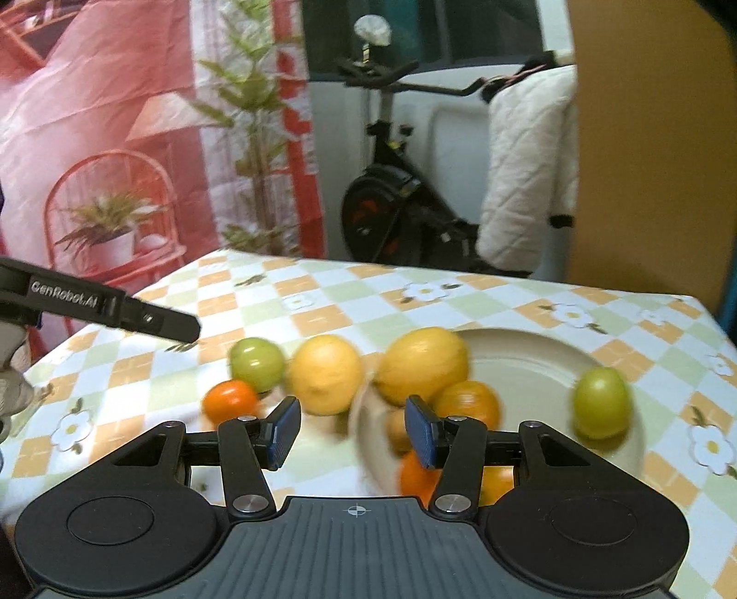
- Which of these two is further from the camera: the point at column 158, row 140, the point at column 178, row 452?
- the point at column 158, row 140
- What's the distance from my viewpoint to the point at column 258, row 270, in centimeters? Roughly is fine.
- 52 centimetres
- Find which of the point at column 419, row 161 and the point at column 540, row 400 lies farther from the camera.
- the point at column 419, row 161
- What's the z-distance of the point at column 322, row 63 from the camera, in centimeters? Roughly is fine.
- 131 centimetres
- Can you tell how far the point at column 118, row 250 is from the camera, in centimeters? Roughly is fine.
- 78 centimetres
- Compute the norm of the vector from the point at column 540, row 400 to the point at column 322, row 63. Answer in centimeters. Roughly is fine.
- 172 centimetres
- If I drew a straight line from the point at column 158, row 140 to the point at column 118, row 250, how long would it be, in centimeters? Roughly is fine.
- 32 centimetres
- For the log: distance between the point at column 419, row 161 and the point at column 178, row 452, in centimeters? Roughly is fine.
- 149 centimetres
